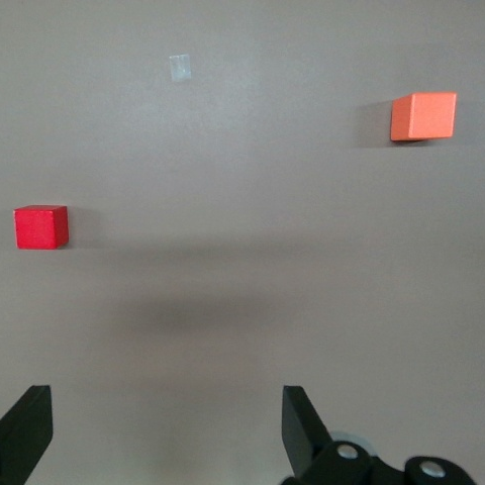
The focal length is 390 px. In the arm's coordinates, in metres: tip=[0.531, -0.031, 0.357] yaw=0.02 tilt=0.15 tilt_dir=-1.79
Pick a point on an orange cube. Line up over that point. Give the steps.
Orange cube: at (422, 115)
Going straight down, the gripper lands at: (195, 230)
Gap right in the image ≈ 0.258 m
Gap up in the image ≈ 0.136 m
Image right, in the arm's axes = (cos(yaw), sin(yaw)) = (cos(0.02), sin(0.02)) = (1.000, 0.020)
Image up, in the arm's axes = (-sin(yaw), cos(yaw)) = (-0.020, 1.000)
Move = gap right · image right + gap up · image up = 0.258 · (1.000, 0.020) + 0.136 · (-0.020, 1.000) = (0.255, 0.141) m
Goal = tip + move = (0.531, -0.031) + (0.255, 0.141) = (0.786, 0.110) m
Distance to move = √(0.255² + 0.141²) = 0.291 m
Already lined up (within 0.02 m)? 0.291 ≥ 0.02, so no
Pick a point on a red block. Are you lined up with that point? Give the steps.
Red block: at (40, 224)
Going straight down, the gripper lands at: (195, 230)
Gap right in the image ≈ -0.183 m
Gap up in the image ≈ 0.019 m
Image right, in the arm's axes = (cos(yaw), sin(yaw)) = (cos(0.02), sin(0.02)) = (1.000, 0.020)
Image up, in the arm's axes = (-sin(yaw), cos(yaw)) = (-0.020, 1.000)
Move = gap right · image right + gap up · image up = -0.183 · (1.000, 0.020) + 0.019 · (-0.020, 1.000) = (-0.183, 0.015) m
Goal = tip + move = (0.531, -0.031) + (-0.183, 0.015) = (0.348, -0.016) m
Distance to move = √((-0.183)² + 0.015²) = 0.184 m
Lined up (within 0.02 m)? 0.184 ≥ 0.02, so no
